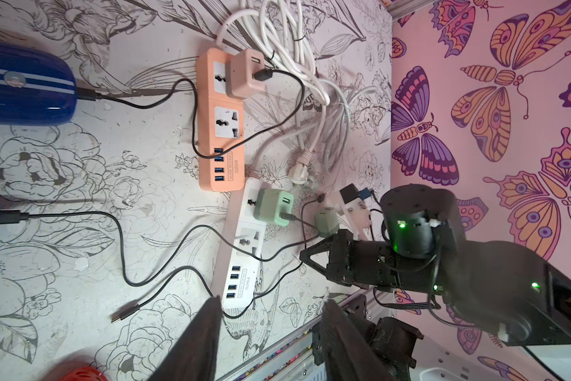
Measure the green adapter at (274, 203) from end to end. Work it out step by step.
Real size: about 4.1 cm
Edge pixels: (270, 223), (277, 189)
Apparent size = sqrt((277 - 270)^2 + (223 - 189)^2) = 35 px
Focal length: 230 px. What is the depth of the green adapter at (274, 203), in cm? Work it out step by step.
Depth = focal length * real size / apparent size = 230 * 4.1 / 35 = 26.9 cm
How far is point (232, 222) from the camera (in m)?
0.30
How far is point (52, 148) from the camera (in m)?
0.20
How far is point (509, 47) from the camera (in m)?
0.52
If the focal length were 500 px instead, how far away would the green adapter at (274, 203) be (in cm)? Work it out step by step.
Depth = focal length * real size / apparent size = 500 * 4.1 / 35 = 58.6 cm
